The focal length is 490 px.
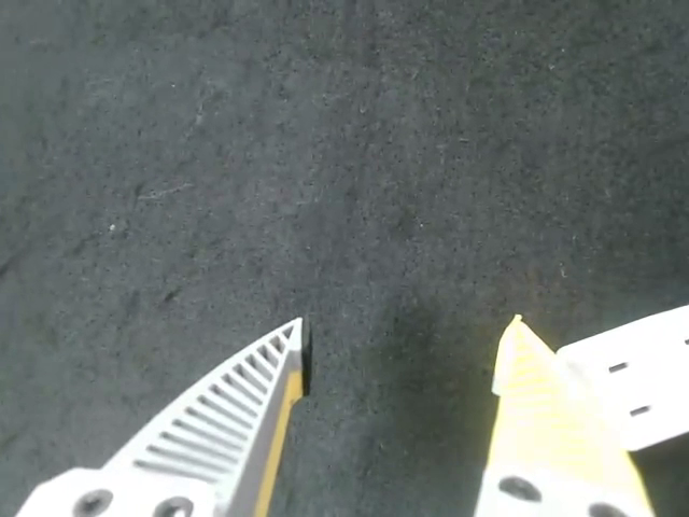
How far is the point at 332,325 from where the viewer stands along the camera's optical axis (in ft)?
0.533

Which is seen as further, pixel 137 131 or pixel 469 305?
pixel 137 131

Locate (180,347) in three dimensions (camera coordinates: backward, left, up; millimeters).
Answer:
(-169, 53, -33)

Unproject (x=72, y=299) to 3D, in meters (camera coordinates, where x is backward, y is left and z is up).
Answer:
(-0.179, 0.095, -0.017)

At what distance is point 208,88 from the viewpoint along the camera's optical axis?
0.633ft

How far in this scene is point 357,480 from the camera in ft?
0.491

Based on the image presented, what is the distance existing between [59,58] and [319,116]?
0.386 ft

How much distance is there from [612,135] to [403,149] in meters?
0.069

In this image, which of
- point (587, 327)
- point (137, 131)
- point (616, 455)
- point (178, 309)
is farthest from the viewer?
point (137, 131)

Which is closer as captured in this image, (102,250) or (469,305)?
(469,305)

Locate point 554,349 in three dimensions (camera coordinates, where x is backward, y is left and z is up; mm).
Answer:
(-151, -68, -30)

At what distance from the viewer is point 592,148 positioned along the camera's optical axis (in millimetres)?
164

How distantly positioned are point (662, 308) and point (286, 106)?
14.3 centimetres

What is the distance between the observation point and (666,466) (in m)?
0.139

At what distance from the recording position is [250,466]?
0.085 metres

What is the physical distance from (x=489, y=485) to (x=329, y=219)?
10.9cm

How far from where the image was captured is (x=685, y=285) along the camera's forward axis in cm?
15.0

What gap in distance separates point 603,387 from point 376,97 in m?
0.119

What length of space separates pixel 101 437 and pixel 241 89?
135 mm

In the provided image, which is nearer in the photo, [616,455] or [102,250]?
[616,455]

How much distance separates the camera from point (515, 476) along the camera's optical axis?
0.079m

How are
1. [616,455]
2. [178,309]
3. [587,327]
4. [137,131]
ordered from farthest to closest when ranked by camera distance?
1. [137,131]
2. [178,309]
3. [587,327]
4. [616,455]

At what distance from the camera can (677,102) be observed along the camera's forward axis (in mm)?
164
